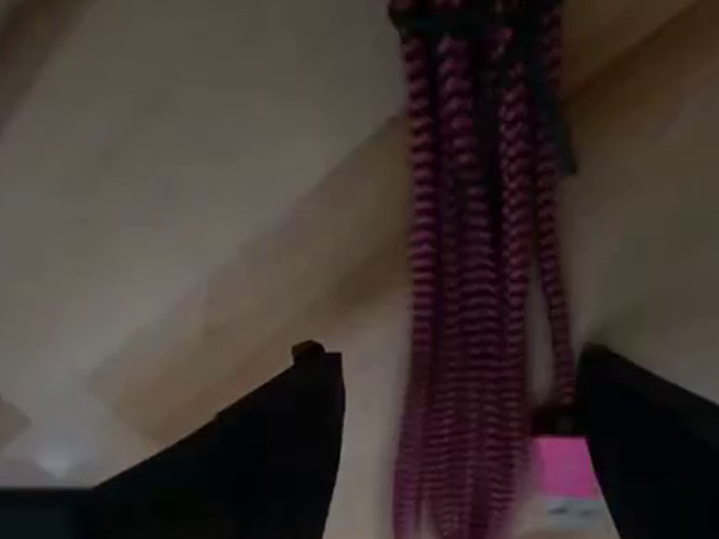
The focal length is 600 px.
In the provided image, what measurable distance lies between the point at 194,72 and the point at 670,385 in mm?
85

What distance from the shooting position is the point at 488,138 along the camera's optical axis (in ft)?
0.267

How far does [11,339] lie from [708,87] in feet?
0.475

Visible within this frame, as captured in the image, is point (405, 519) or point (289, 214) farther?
point (405, 519)

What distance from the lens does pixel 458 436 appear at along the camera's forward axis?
111 millimetres

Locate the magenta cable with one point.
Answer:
[480, 273]

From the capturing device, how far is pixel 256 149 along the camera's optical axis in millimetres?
94

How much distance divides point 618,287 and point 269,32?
0.063m

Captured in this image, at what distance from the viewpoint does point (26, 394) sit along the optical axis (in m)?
0.152

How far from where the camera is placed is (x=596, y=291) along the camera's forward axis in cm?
9.1

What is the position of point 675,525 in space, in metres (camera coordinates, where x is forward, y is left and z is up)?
(0.072, -0.040, -0.033)

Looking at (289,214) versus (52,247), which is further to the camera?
(52,247)

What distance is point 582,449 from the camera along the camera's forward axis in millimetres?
107

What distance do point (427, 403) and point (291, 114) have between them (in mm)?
56

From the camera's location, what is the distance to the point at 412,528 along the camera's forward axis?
13.3cm

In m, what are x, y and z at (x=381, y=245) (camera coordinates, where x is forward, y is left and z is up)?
(0.098, -0.004, 0.004)

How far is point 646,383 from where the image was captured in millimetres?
86
